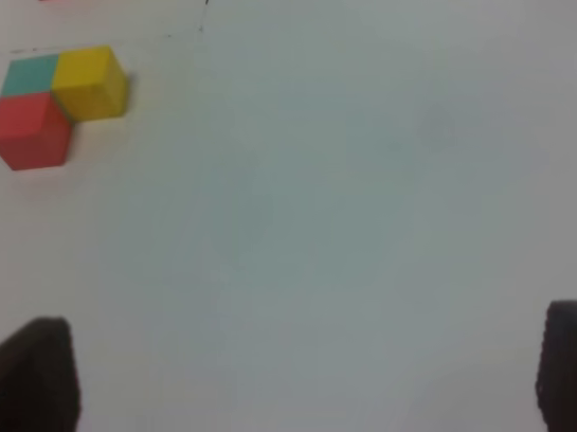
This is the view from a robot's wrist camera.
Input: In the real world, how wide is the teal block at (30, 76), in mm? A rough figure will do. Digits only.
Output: 39
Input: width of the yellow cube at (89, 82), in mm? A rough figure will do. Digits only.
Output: 59
